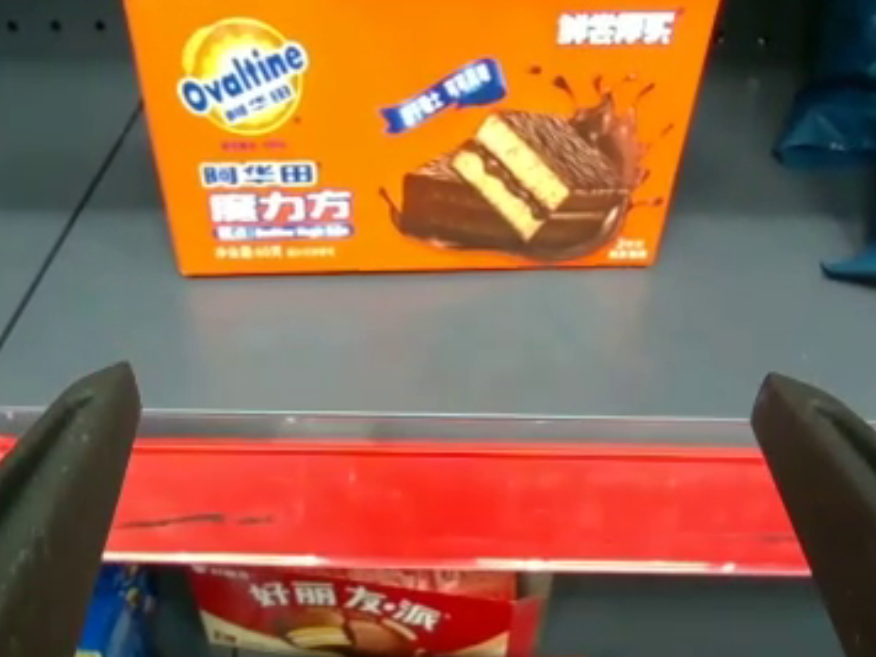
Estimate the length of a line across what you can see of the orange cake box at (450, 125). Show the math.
True span ≈ 17.1 cm
Edges: (148, 125), (687, 125)
Apparent span = 687 - 148 = 539 px
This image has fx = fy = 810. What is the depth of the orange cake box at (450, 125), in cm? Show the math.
Distance from the camera = focal length * true span / apparent span = 810 * 17.1 / 539 = 25.7 cm
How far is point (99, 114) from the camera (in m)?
0.39
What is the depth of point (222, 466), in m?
0.24
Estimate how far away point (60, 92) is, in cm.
41.0
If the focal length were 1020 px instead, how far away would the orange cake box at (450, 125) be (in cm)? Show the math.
Distance from the camera = focal length * true span / apparent span = 1020 * 17.1 / 539 = 32.4 cm
